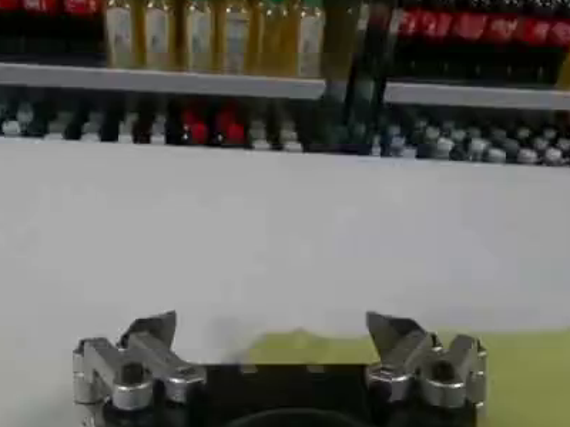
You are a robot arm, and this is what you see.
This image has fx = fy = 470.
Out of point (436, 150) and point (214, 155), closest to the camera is point (214, 155).
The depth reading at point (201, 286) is 29 cm.
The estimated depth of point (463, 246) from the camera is 37 cm.
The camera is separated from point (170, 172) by 40 cm.
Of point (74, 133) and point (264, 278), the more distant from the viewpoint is point (74, 133).
